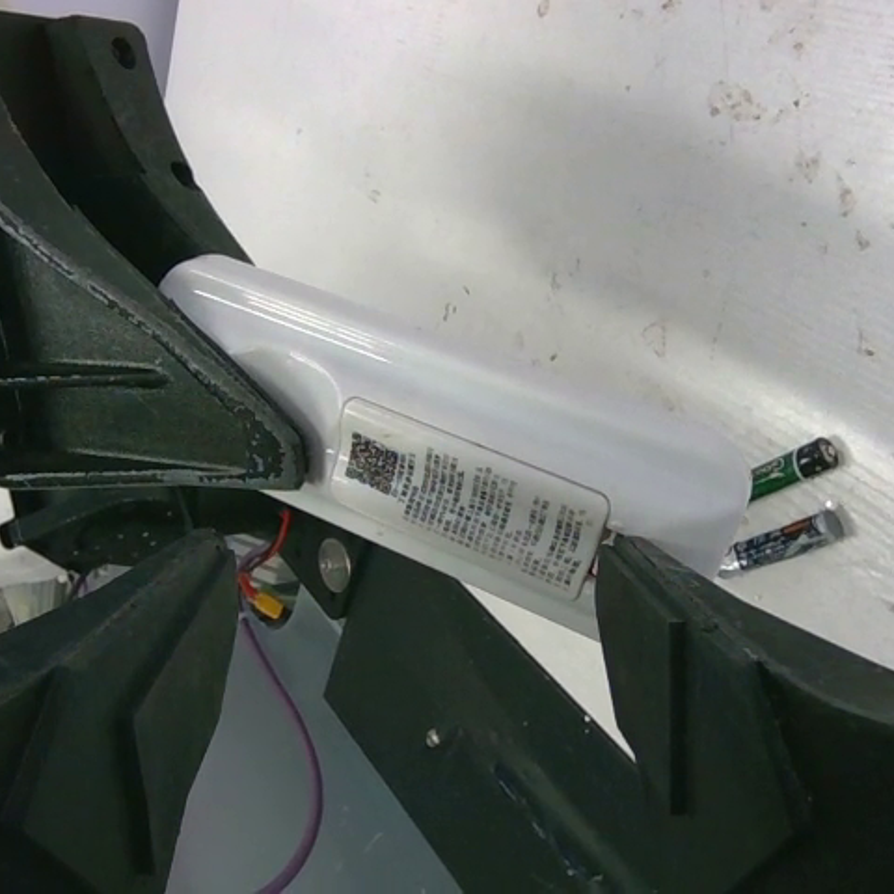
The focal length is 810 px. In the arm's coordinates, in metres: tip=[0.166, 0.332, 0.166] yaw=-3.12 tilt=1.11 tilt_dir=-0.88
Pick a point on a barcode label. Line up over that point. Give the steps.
Barcode label: pixel (416, 475)
Going straight down, the gripper lands at: (474, 534)
Gap right in the picture ~ -0.008 m
Gap up in the picture ~ 0.011 m
Picture right, in the arm's axes = (cos(yaw), sin(yaw)) = (cos(-3.12), sin(-3.12)) = (-1.000, -0.022)
Picture up, in the arm's axes = (-sin(yaw), cos(yaw)) = (0.022, -1.000)
Move = gap right * picture right + gap up * picture up = -0.008 * (-1.000, -0.022) + 0.011 * (0.022, -1.000) = (0.008, -0.011) m
Goal = tip + move = (0.166, 0.332) + (0.008, -0.011) = (0.174, 0.321) m
Length of the move = sqrt(0.008**2 + (-0.011)**2) = 0.014 m
Lined up to begin with (within 0.02 m)? 0.014 < 0.02, so yes
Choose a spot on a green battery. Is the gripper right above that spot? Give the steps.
Green battery: pixel (799, 464)
Going straight down, the gripper lands at: (474, 534)
Gap right in the picture ~ -0.002 m
Gap up in the picture ~ 0.004 m
Picture right, in the arm's axes = (cos(yaw), sin(yaw)) = (cos(-3.12), sin(-3.12)) = (-1.000, -0.022)
Picture up, in the arm's axes = (-sin(yaw), cos(yaw)) = (0.022, -1.000)
Move = gap right * picture right + gap up * picture up = -0.002 * (-1.000, -0.022) + 0.004 * (0.022, -1.000) = (0.002, -0.004) m
Goal = tip + move = (0.166, 0.332) + (0.002, -0.004) = (0.168, 0.328) m
Length of the move = sqrt(0.002**2 + (-0.004)**2) = 0.004 m
Lined up (within 0.02 m)? 0.004 < 0.02, so yes
